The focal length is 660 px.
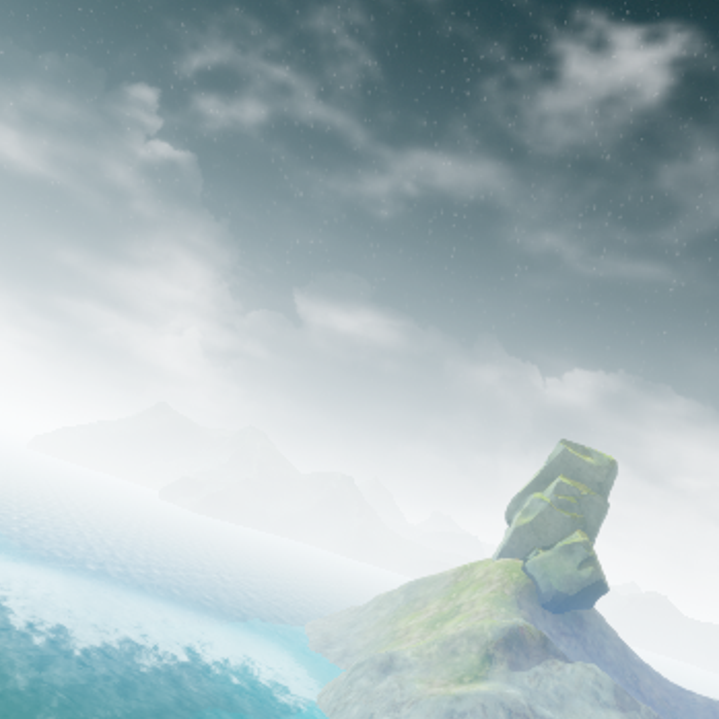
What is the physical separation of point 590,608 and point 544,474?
13403mm

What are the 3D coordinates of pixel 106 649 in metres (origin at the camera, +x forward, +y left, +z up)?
(68.60, 23.60, -26.17)

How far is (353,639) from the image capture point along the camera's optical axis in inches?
2665

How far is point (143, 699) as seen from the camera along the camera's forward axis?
200ft

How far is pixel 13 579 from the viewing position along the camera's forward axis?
80.7m

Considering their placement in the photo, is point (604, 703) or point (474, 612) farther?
point (474, 612)

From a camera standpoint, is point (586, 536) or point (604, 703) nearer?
point (604, 703)

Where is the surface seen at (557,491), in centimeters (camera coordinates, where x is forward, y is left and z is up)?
(7195, -2087, -1290)

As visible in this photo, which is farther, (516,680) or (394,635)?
(394,635)

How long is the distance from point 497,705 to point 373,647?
924 inches

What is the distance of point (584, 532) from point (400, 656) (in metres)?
29.1

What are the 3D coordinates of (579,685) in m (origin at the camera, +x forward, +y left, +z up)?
(47.03, -14.48, -20.40)

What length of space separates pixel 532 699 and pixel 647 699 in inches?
880

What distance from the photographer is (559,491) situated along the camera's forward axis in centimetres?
7201

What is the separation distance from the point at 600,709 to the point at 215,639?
40.8 meters

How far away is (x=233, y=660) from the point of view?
222 feet

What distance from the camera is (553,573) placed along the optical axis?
215 ft

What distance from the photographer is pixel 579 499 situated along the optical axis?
234 feet

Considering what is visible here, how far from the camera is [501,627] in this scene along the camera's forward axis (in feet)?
166

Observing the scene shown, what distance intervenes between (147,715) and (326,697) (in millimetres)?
15668

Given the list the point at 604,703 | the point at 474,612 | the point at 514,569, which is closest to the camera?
the point at 604,703

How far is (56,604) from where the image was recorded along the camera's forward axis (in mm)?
74783

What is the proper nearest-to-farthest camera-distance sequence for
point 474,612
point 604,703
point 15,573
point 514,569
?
point 604,703 < point 474,612 < point 514,569 < point 15,573
